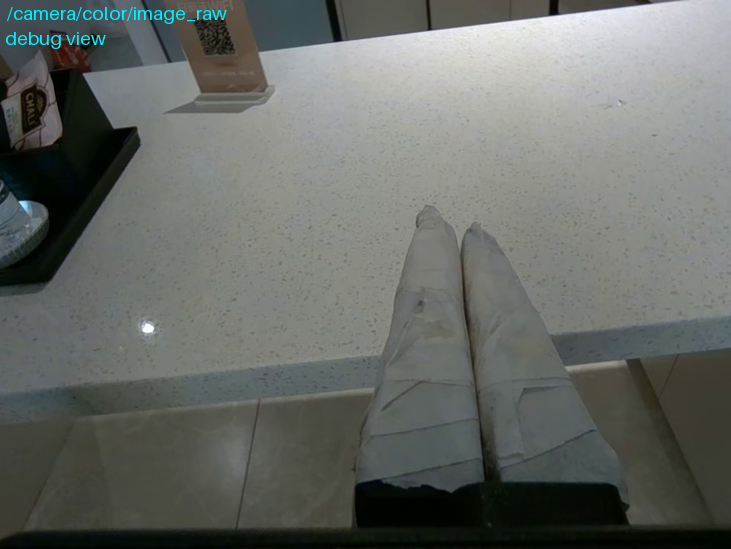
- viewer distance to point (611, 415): 116.9 cm.
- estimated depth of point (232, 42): 64.1 cm.
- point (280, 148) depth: 55.9 cm.
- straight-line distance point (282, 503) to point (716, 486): 95.8 cm.
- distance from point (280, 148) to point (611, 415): 106.2 cm.
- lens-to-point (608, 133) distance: 47.9 cm.
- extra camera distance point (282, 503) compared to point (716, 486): 21.0 cm.
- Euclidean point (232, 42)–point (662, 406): 117.8 cm.
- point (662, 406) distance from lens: 111.1 cm.
